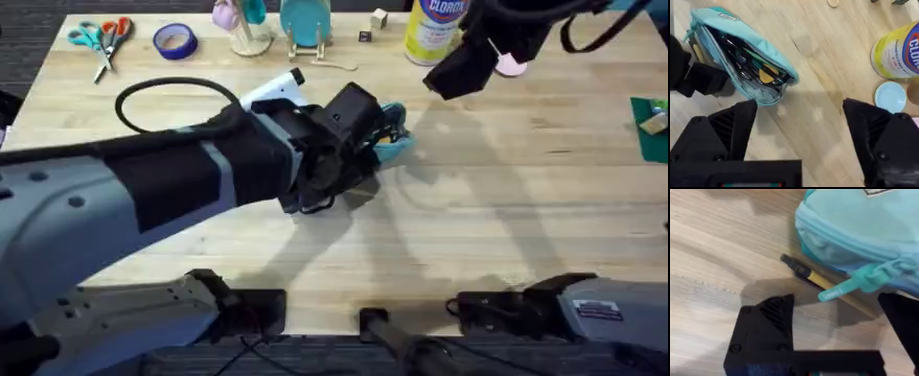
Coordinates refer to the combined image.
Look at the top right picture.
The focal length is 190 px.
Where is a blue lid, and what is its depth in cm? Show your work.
Location: (890, 96)
Edge pixels: (876, 89), (906, 103)
Span in the image = sqrt((906 - 876)^2 + (103 - 89)^2) = 33 px
Actual span ≈ 7.9 cm
Depth = focal length * actual span / span in the image = 190 * 7.9 / 33 = 45.5 cm
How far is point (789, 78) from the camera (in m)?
0.401
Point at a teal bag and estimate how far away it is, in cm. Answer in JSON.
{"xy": [739, 57], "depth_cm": 38.1}
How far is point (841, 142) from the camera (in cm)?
45.0
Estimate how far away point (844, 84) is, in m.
0.446
